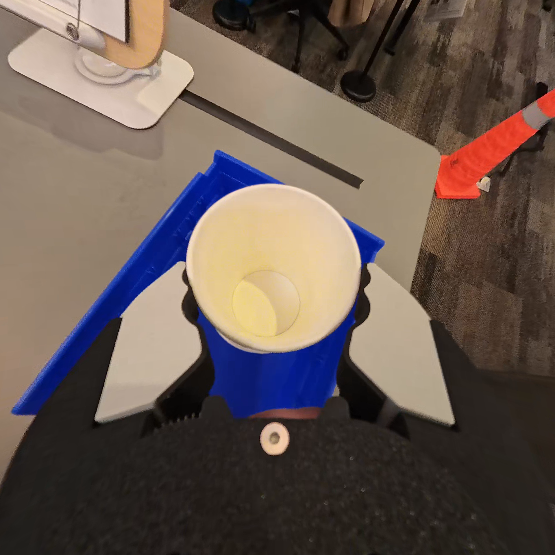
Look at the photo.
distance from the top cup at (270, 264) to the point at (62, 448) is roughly 137 millimetres
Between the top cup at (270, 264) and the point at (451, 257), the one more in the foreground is the top cup at (270, 264).
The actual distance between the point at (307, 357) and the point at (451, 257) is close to 1413 millimetres.
